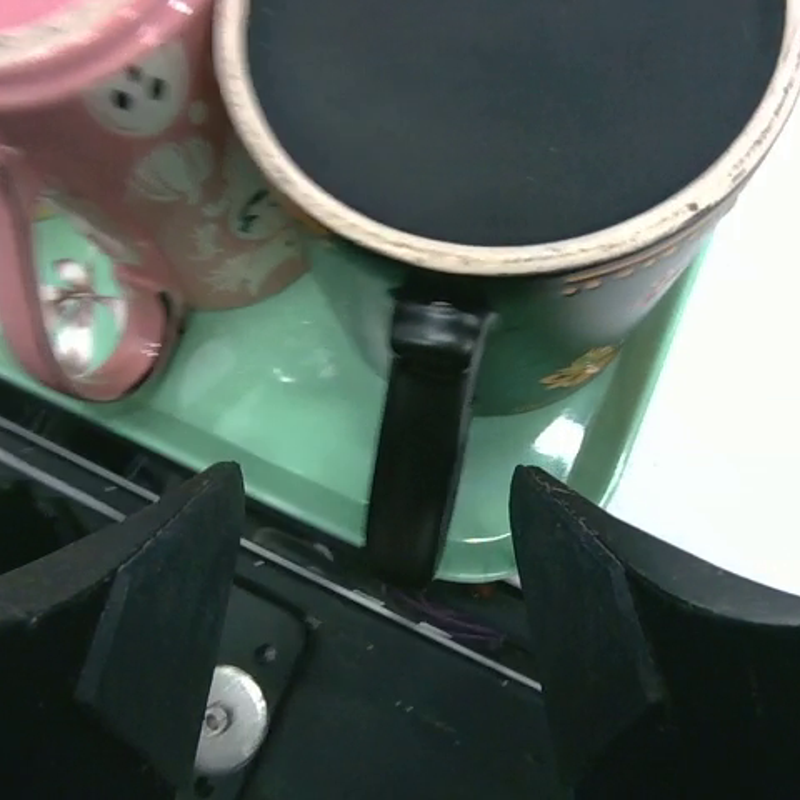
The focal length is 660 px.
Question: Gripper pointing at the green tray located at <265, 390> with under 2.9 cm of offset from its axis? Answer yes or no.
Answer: No.

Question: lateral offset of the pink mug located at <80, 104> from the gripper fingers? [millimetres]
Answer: Best guess: 56 mm to the left.

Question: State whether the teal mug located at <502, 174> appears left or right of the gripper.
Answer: Going by the photo, right.

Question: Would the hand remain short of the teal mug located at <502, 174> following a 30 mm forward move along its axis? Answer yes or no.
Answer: No.

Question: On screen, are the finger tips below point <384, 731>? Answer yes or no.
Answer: No.

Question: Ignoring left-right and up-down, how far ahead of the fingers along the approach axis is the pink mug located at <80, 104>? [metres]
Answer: Roughly 0.040 m ahead of the tips.

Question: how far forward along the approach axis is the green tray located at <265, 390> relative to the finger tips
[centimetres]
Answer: The green tray located at <265, 390> is 6.1 cm ahead.

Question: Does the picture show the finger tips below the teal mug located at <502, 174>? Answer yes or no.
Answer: Yes.

